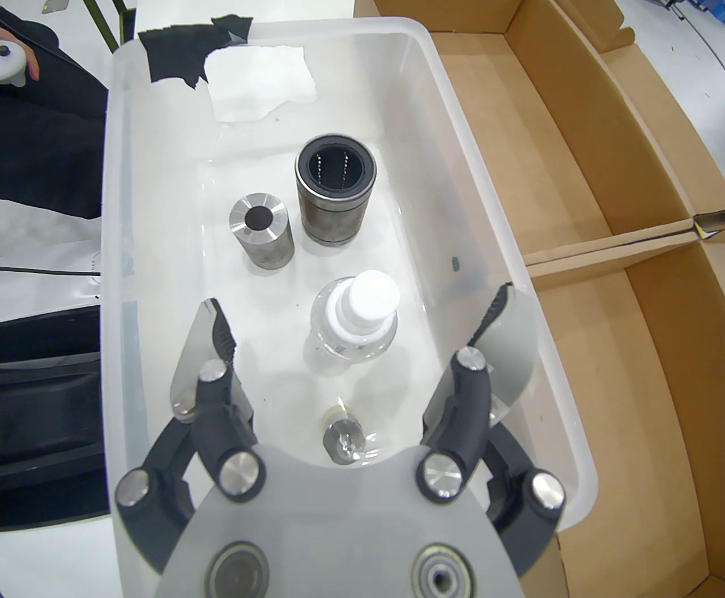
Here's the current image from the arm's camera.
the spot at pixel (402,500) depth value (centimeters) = 5.3
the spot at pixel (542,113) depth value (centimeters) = 29.4
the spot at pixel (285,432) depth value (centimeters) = 18.9
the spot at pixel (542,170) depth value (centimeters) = 27.1
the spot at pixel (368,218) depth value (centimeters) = 23.8
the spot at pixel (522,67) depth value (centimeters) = 31.1
